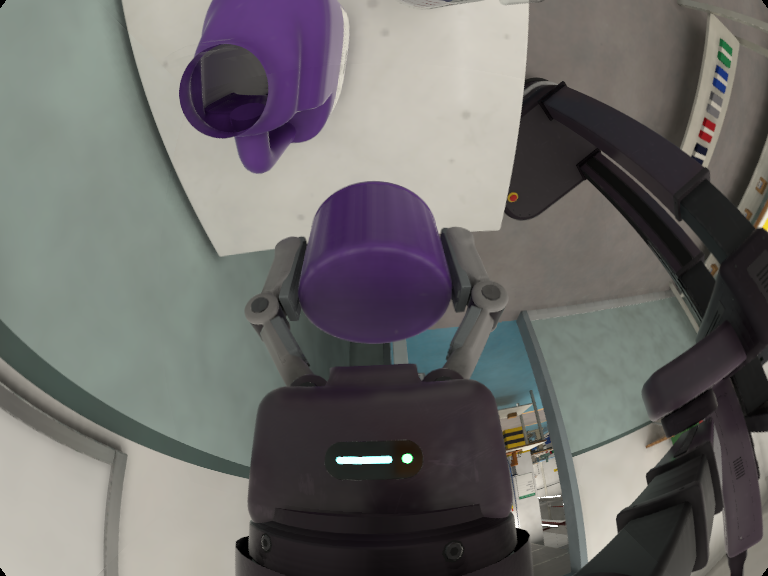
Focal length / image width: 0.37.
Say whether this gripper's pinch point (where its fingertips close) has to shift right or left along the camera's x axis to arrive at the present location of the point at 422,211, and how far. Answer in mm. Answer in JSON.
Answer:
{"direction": "right", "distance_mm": 19}

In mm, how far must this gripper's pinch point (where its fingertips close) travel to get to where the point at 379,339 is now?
37

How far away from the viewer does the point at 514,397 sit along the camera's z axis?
156.58 inches

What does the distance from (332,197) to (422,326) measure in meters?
0.064

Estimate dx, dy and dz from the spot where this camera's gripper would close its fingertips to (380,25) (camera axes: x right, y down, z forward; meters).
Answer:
(0.000, -0.300, 0.123)

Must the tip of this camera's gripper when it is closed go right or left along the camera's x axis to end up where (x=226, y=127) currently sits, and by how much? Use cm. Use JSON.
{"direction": "left", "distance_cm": 9.6}

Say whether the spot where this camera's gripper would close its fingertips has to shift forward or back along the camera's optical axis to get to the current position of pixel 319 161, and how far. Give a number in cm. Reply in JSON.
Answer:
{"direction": "forward", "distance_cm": 26.5}

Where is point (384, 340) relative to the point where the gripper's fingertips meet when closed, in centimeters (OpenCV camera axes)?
(0.4, 3.8, 0.3)

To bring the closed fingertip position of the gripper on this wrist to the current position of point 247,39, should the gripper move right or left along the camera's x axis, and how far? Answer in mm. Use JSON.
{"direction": "left", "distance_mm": 65}

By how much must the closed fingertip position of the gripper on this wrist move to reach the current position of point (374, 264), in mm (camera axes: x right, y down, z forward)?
(1, 8, -31)

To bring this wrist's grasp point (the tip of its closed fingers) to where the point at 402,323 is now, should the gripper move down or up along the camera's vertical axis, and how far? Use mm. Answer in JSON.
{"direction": "down", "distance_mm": 29}

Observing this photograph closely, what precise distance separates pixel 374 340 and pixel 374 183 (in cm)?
6.5

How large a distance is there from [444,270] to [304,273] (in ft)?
0.152

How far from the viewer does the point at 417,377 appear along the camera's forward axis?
0.212ft

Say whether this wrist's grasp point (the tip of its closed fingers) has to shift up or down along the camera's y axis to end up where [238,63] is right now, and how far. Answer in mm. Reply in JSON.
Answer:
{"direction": "up", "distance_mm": 187}

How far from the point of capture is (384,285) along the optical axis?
9.6 centimetres

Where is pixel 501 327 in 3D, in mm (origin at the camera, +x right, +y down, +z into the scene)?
(1026, 345, 2341)

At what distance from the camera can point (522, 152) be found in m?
0.922

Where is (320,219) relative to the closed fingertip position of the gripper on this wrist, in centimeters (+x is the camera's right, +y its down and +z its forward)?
(-2.0, -1.1, -1.4)

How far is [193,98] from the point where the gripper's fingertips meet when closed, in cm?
15.2
